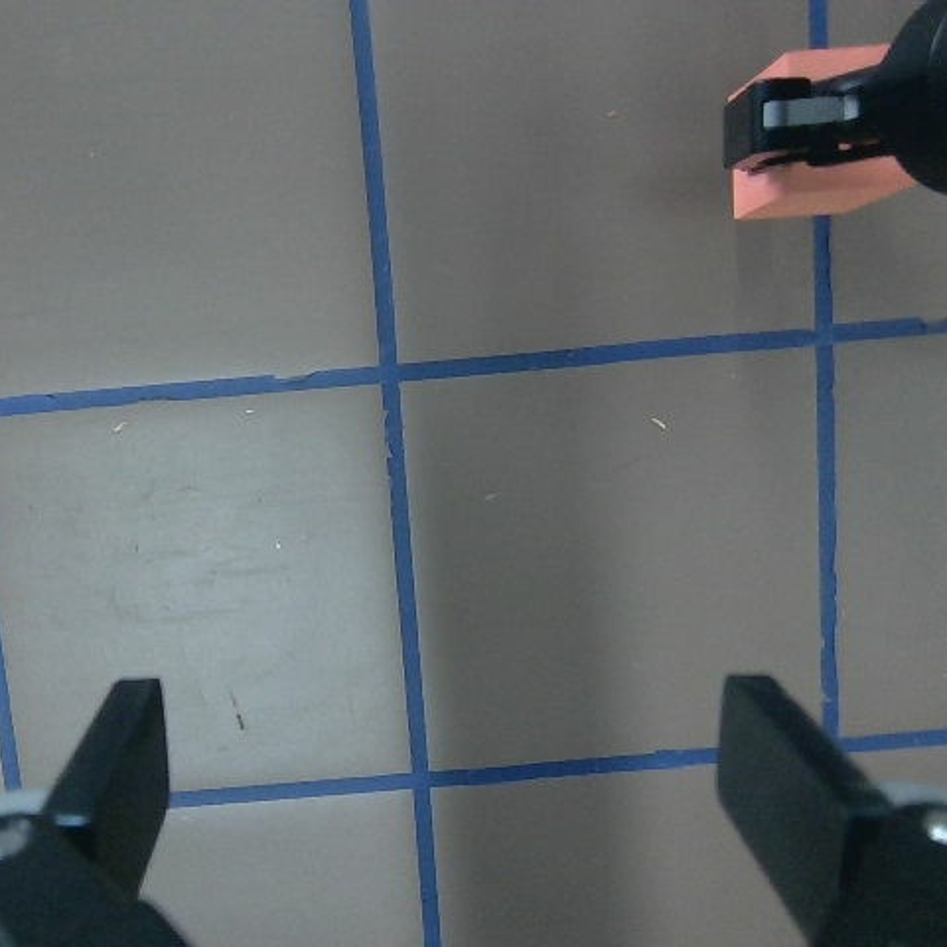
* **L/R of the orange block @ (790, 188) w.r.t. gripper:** right
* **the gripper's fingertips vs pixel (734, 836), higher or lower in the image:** higher
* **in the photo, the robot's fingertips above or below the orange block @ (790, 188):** below
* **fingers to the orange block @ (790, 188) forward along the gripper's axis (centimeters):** 27
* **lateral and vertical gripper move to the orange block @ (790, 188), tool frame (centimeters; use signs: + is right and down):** (16, -11)
